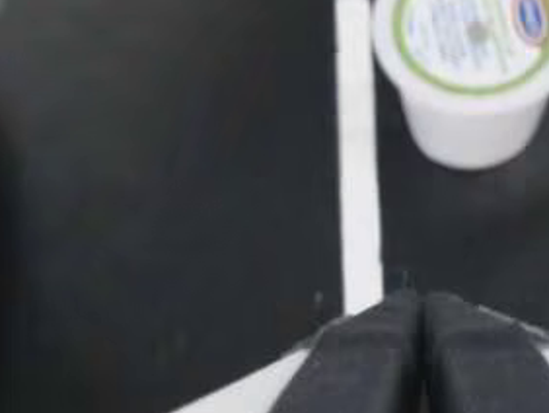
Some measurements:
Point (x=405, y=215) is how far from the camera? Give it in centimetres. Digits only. 32.1
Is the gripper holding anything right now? No, nothing can be seen in the gripper's grasp.
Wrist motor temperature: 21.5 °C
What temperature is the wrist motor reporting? The wrist motor is reporting 21.5 °C.
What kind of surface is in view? It is a black surface with white stripes on it.
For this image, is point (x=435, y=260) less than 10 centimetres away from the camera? no
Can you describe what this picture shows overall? A small white tub-shaped container with a green ring on its printed lid sits at the upper right, partly cut off by the edge of the photo. It is on a black surface marked with white stripes. The dark gripper fingers come in from the bottom right.
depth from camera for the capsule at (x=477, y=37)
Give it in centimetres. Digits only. 29.3
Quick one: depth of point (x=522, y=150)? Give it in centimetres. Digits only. 32.5
